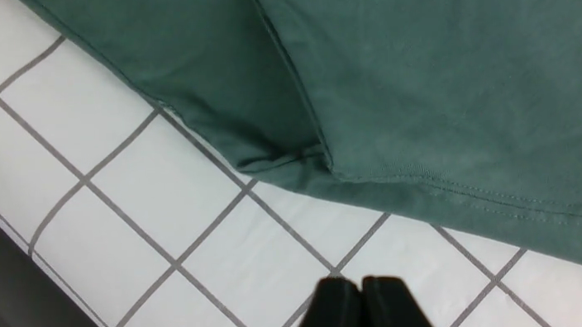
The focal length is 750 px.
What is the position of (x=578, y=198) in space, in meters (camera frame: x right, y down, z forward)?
(0.112, 0.014, 0.289)

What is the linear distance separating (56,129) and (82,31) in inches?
1.66

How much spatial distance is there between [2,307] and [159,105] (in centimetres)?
32.7

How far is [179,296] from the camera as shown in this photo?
12.42 inches

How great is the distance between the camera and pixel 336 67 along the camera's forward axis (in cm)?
29.7

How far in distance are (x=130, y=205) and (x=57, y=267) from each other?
0.132 feet

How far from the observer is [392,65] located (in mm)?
296

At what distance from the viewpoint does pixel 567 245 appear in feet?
0.95

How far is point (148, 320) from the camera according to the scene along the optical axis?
0.32 meters

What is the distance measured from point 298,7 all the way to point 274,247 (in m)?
0.10

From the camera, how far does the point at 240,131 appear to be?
302 mm

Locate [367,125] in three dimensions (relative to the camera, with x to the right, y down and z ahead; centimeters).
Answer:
(3.0, -1.5, 29.4)

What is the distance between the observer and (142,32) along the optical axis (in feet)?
1.01

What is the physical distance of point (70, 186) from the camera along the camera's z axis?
0.32 m

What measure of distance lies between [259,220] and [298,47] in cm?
7.3

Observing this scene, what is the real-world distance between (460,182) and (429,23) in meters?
0.07

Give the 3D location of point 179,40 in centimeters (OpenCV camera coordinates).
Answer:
(-4.5, -5.0, 30.7)

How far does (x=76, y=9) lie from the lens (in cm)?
31.2
